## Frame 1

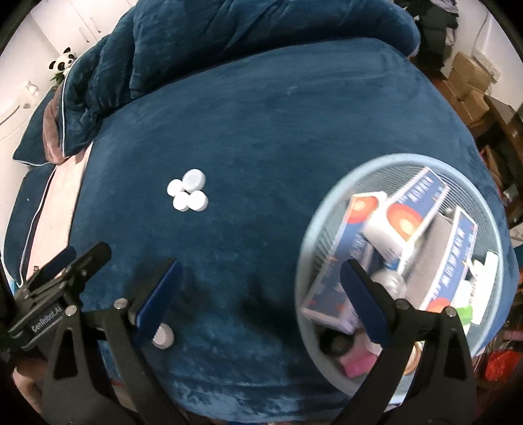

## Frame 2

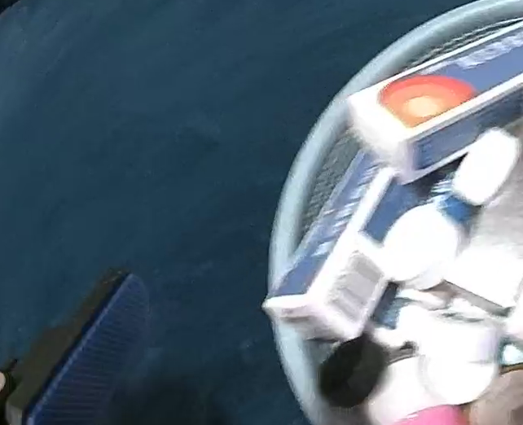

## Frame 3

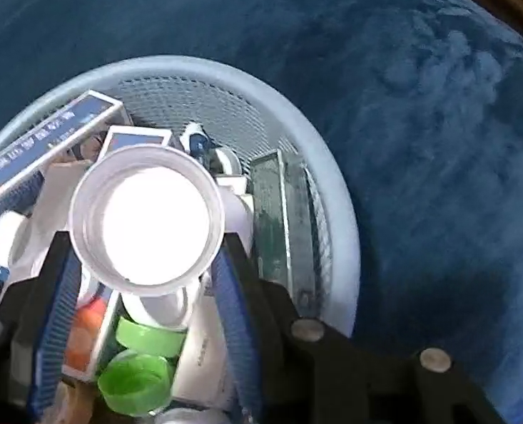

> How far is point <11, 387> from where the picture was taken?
6.5 cm
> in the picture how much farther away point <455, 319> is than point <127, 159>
11.6 cm
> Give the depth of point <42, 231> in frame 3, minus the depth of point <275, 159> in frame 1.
-11.2 cm
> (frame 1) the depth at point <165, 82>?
51.1 cm
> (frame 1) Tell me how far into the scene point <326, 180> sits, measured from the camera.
28.4 cm
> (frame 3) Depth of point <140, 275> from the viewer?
11.1 cm
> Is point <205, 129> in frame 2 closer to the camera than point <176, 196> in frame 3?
no
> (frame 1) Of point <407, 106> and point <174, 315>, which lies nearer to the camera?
point <174, 315>
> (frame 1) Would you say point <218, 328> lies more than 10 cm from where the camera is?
yes
